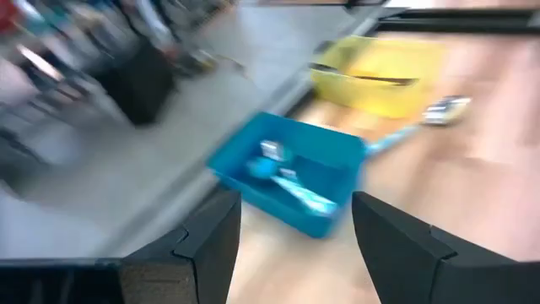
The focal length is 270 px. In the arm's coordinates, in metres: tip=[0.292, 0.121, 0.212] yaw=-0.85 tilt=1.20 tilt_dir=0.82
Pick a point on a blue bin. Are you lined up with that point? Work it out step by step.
Blue bin: pixel (329, 151)
Going straight down, the gripper lands: below the picture
Offset right in the picture ≈ 0.024 m
Offset up in the picture ≈ 0.215 m
Picture right, in the arm's axes = (cos(yaw), sin(yaw)) = (cos(-0.85), sin(-0.85)) = (0.660, -0.751)
Picture up, in the arm's axes = (-sin(yaw), cos(yaw)) = (0.751, 0.660)
Move = offset right × picture right + offset up × picture up = 0.024 × (0.660, -0.751) + 0.215 × (0.751, 0.660) = (0.177, 0.124) m
New position = tip + move = (0.292, 0.121) + (0.177, 0.124) = (0.469, 0.245) m
Length of the move = √(0.177² + 0.124²) = 0.216 m
Lined up (within 0.02 m)? 0.216 ≥ 0.02, so no
